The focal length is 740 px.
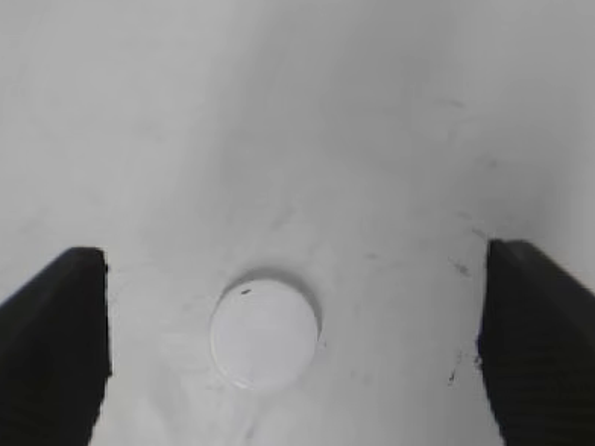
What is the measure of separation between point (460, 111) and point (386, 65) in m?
0.032

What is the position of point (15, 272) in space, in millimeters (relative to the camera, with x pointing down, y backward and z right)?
(17, -273, -101)

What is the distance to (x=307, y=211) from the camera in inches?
10.77

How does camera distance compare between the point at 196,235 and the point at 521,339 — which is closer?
the point at 521,339

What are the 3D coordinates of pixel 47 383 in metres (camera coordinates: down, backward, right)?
(0.020, -0.097, -0.031)

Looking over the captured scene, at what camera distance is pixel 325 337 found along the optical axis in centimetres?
27.4

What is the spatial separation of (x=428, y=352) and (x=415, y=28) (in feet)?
0.391

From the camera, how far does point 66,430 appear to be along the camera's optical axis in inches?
4.13

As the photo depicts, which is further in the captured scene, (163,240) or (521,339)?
(163,240)

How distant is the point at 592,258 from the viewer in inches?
10.78

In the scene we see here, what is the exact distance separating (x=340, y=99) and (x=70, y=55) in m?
0.102

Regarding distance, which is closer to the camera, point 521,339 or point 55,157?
point 521,339

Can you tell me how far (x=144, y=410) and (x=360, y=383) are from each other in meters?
0.077

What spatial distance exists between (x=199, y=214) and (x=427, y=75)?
99 mm

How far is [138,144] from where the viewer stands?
0.897ft

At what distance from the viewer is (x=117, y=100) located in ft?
0.897

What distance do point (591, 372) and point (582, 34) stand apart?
0.722 feet

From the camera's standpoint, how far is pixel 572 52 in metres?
0.274

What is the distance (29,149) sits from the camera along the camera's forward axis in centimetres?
27.3

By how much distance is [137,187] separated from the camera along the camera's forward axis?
0.273 m

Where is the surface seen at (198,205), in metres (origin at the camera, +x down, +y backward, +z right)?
(-0.006, -0.273, -0.036)
